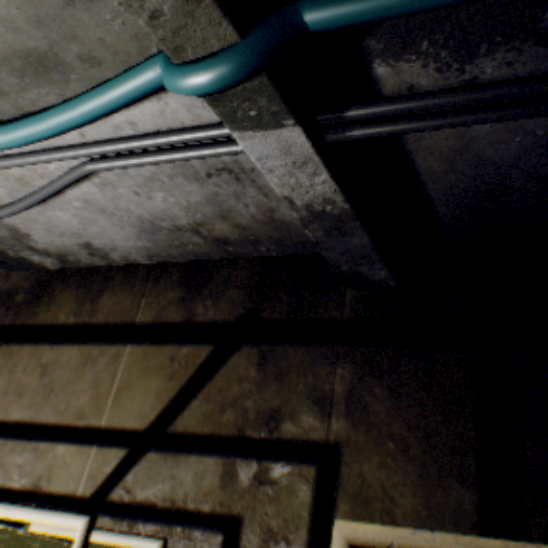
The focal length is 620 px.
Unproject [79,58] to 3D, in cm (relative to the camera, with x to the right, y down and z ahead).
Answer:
(-73, -82, 223)

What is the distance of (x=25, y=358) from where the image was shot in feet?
12.8

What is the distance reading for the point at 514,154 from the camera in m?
2.33

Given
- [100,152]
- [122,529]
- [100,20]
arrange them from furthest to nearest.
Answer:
[122,529], [100,152], [100,20]

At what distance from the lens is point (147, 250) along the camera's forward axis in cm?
370

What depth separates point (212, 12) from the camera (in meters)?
1.61

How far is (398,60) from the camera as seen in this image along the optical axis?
197cm

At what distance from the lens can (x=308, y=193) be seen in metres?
2.43

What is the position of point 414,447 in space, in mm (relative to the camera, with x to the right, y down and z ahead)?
(582, 670, 2703)

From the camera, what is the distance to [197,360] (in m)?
3.36

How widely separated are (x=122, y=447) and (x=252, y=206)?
4.40ft

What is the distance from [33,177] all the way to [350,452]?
2.00 metres

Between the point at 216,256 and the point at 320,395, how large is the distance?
41.3 inches

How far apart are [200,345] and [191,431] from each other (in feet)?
1.40

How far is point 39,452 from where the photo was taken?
353 centimetres

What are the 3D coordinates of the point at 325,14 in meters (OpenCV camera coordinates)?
(0.15, -0.75, 1.65)

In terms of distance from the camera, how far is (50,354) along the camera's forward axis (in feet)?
12.6

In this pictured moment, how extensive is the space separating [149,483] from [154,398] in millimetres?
390

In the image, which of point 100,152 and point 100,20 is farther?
point 100,152

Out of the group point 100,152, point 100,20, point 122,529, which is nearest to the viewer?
point 100,20

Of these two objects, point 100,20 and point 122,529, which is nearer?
point 100,20

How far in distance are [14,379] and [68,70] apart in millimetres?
2168

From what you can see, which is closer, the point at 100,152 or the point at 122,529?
the point at 100,152
